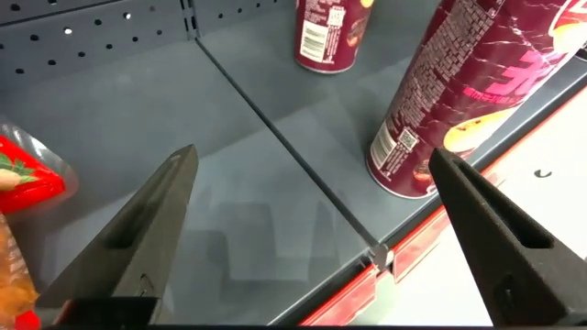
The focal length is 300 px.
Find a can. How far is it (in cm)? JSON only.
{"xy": [498, 44], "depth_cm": 13.3}
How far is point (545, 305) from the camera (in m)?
0.069
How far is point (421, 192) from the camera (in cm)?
23.6
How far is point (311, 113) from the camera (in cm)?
28.7
